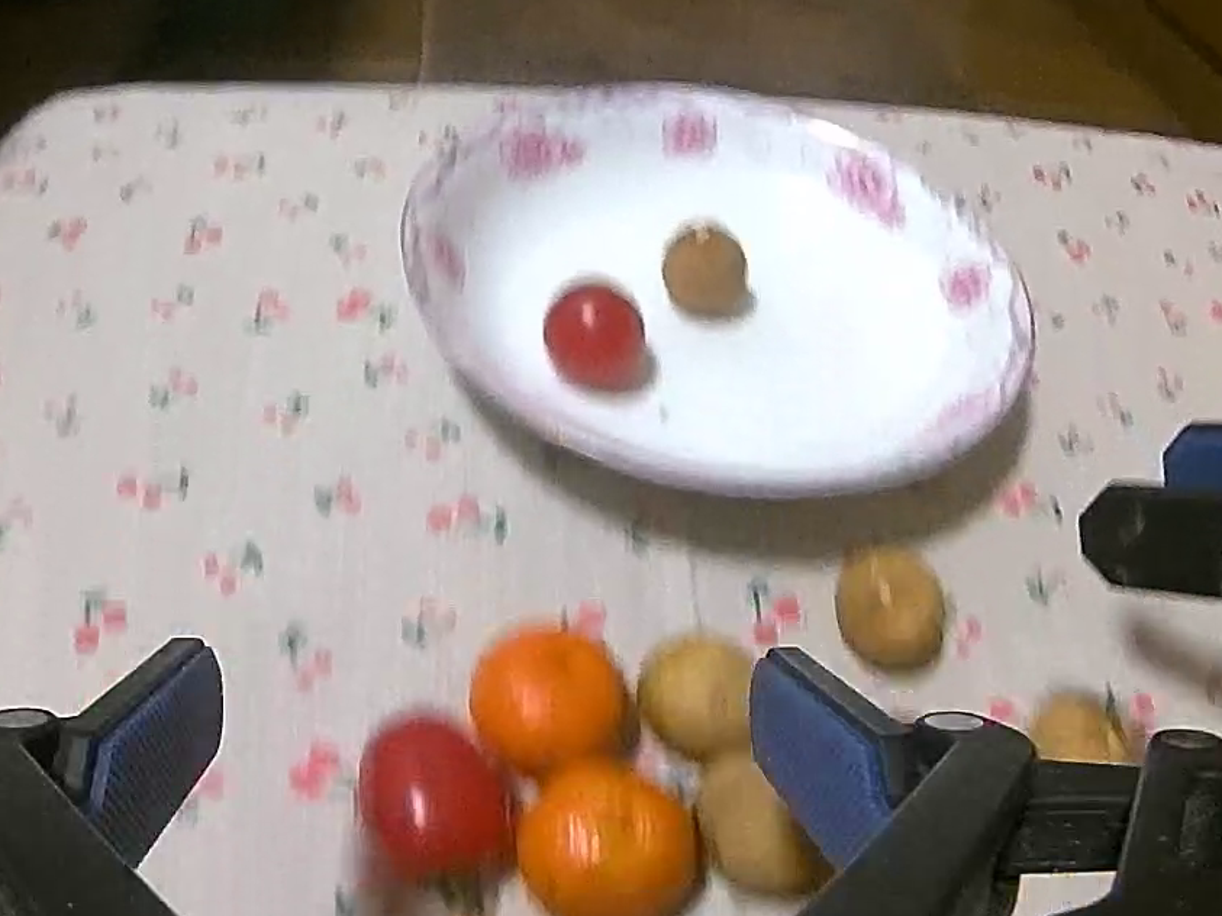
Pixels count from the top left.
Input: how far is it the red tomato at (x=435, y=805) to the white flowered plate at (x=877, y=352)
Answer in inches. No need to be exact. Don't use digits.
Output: eight inches
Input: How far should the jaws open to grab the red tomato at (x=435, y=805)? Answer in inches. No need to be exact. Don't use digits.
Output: one inch
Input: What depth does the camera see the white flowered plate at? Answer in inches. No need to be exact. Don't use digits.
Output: twelve inches
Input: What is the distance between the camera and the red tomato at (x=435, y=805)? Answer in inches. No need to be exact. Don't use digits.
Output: seven inches
